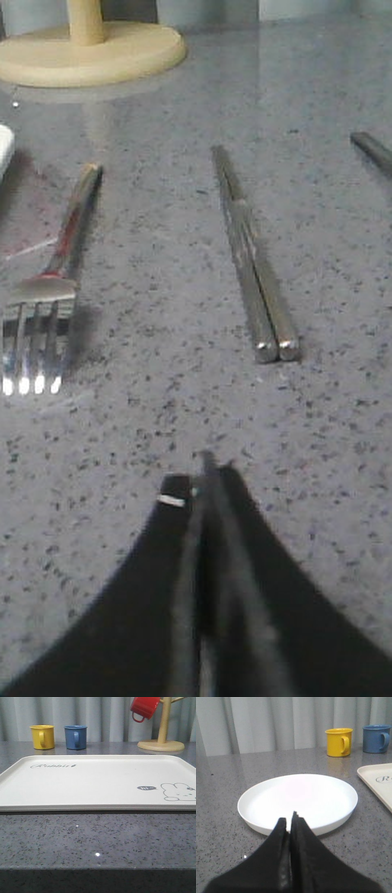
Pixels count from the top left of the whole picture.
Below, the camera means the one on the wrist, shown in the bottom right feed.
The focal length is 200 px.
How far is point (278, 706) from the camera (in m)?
0.68
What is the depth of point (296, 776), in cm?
40.8
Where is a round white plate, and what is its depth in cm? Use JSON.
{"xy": [298, 800], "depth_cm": 34.2}
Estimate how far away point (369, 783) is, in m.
0.35
